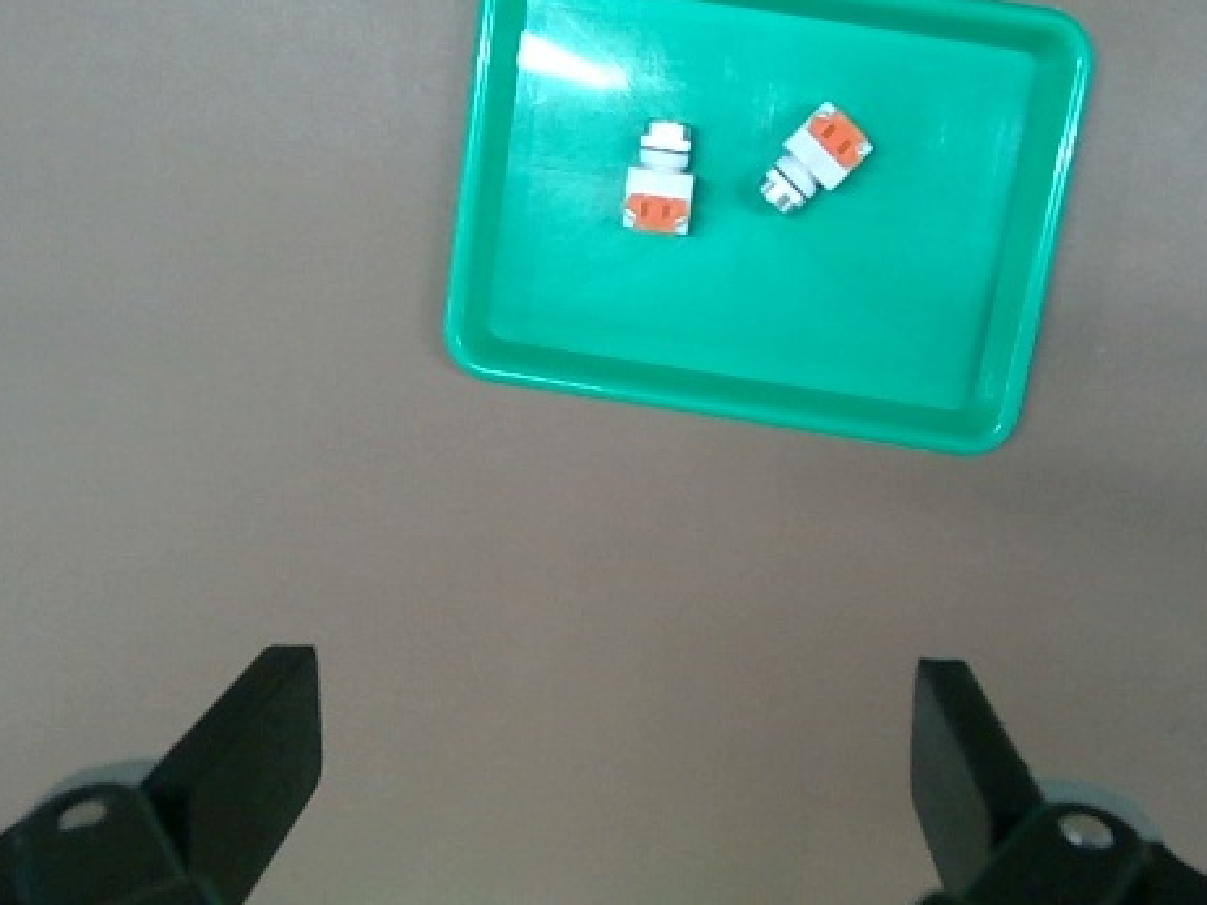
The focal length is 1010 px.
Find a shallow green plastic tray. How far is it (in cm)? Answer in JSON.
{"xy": [872, 311], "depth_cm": 60.1}
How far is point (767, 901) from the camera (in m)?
0.675
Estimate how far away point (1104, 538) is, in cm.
62.2
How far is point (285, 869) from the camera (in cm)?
68.3
